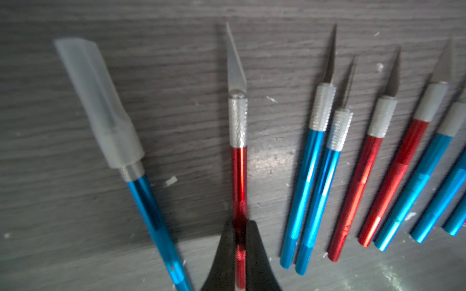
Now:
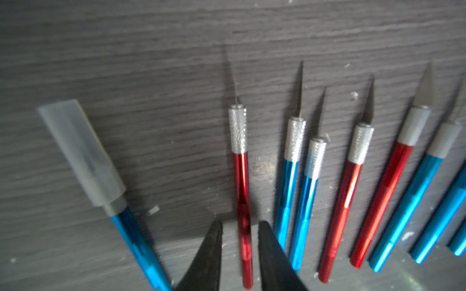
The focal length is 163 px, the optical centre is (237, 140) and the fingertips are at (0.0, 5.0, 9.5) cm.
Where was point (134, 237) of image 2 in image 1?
[150, 208]
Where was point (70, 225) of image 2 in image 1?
[77, 195]
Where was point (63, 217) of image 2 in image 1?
[69, 185]
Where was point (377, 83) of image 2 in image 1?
[402, 55]
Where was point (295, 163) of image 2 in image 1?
[321, 133]
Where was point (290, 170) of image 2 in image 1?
[316, 141]
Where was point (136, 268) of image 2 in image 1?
[147, 246]
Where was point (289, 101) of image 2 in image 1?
[319, 67]
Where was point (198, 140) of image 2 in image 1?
[224, 104]
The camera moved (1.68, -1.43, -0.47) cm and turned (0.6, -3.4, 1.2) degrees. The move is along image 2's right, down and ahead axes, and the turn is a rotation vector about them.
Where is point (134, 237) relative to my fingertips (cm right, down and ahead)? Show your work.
Same point in image 1: (150, 208)
Lens distortion: small
Without the rotation = (150, 208) rotated by (-0.6, 3.4, -1.2) degrees = (163, 210)
Parallax in x = 163 - 134 = 29 px
Pixels from centre = 163 - 237 = -74 px
Depth = (focal length · move right - pixels from centre · move ahead) / parallax = (163 · 1.68 - (-74) · (-0.47)) / 29 = (273.84 - 34.78) / 29 = 239.06 / 29 = 8.2 cm
Right of the camera ≈ -5.2 cm
Down from the camera ≈ 4.6 cm
From the fingertips = (right, down, depth) - fingertips = (-5.2, 4.6, 8.2) - (0.0, 5.0, 9.5) = (-5.2, -0.4, -1.3) cm
Between the fingers? no
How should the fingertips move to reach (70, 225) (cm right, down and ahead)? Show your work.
Same point in image 1: (77, 195)
Lens distortion: small
Without the rotation = (77, 195) rotated by (-0.6, 3.4, -1.2) degrees = (96, 197)
Parallax in y = 197 - 225 = -28 px
Pixels from centre = 197 - 140 = 57 px
Depth = (focal length · move down - pixels from centre · move ahead) / parallax = (163 · (-1.43) - 57 · (-0.47)) / (-28) = (-233.09 - (-26.79)) / (-28) = -206.3 / (-28) = 7.4 cm
Right of the camera ≈ -7.5 cm
Down from the camera ≈ 3.6 cm
From the fingertips = (right, down, depth) - fingertips = (-7.5, 3.6, 7.4) - (0.0, 5.0, 9.5) = (-7.5, -1.4, -2.1) cm
Between the fingers? no
